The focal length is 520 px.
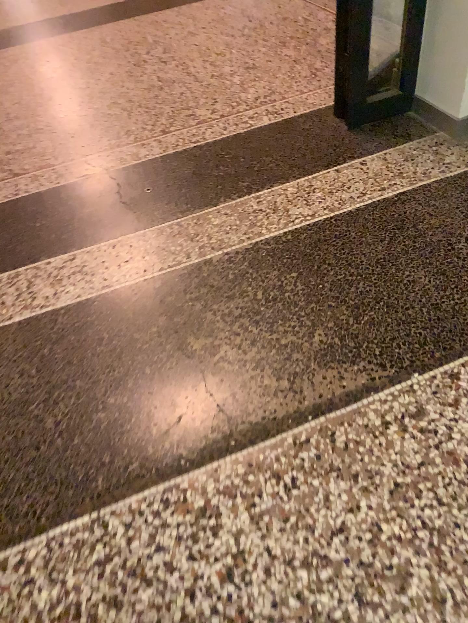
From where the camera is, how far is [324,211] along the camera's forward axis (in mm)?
1943

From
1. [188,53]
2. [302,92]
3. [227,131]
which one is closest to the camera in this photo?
[227,131]

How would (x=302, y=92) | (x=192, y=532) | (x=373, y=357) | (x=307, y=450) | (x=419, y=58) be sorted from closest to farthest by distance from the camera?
(x=192, y=532) → (x=307, y=450) → (x=373, y=357) → (x=419, y=58) → (x=302, y=92)

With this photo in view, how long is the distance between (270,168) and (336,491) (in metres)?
1.44

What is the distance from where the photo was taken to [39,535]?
3.88ft

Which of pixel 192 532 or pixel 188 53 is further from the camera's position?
pixel 188 53

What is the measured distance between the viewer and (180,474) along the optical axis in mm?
1254

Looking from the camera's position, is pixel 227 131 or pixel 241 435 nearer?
pixel 241 435

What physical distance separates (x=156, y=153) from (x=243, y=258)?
93 cm

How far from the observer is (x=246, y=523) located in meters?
1.16

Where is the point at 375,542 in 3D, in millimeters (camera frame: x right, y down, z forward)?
(303, 506, 1101)

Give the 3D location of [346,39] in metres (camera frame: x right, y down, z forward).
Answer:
(0.46, -1.08, 2.10)

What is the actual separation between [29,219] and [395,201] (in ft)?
4.81

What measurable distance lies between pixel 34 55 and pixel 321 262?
3058mm

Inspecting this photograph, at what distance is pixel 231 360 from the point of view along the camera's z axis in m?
1.48

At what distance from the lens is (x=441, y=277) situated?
161 cm

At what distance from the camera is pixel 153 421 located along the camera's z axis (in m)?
1.37

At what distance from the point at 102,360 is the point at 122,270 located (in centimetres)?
41

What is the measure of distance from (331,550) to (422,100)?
195 centimetres

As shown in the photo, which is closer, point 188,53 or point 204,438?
point 204,438

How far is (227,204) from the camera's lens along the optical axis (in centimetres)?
205

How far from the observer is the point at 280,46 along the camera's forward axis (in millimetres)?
3211

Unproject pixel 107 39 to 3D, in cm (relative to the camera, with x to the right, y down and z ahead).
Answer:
(-91, -193, 375)
